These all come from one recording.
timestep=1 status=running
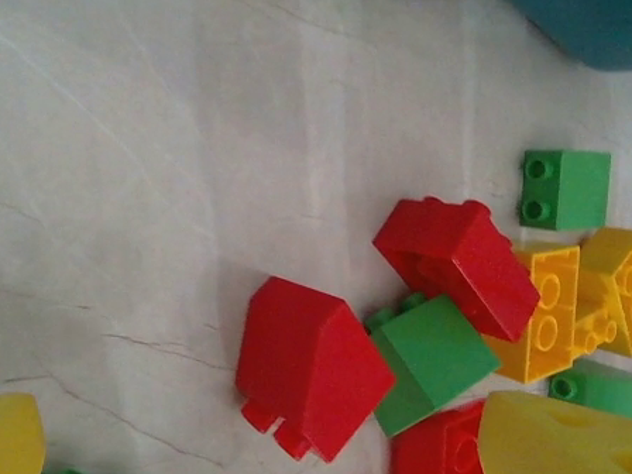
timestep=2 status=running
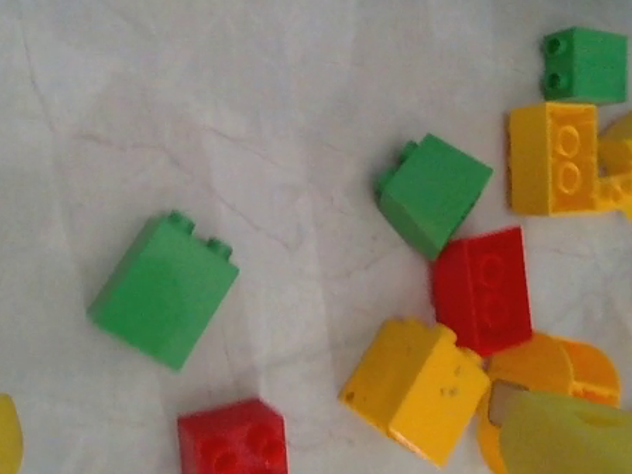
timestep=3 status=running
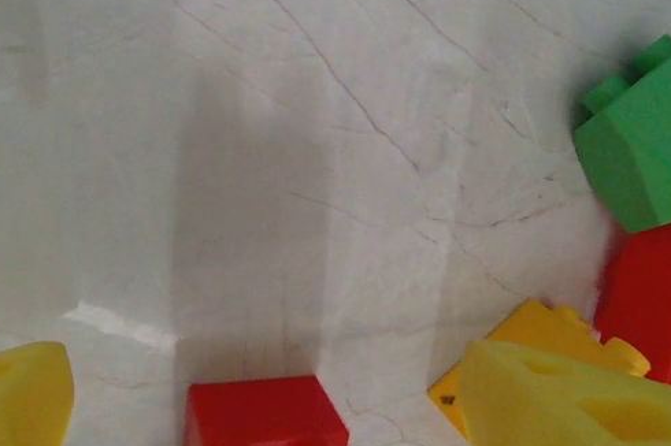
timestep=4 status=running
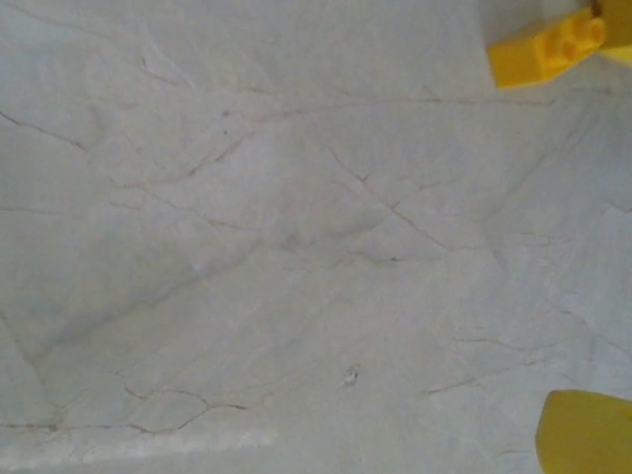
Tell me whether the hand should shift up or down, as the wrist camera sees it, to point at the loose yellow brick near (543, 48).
up
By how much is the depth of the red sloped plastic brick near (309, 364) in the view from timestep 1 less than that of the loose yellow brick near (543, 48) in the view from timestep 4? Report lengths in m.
0.04 meters
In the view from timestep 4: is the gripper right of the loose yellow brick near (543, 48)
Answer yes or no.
no
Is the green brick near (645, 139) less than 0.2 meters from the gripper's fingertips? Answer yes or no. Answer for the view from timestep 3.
yes
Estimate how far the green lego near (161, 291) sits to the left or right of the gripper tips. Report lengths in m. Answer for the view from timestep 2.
0.03 meters to the left
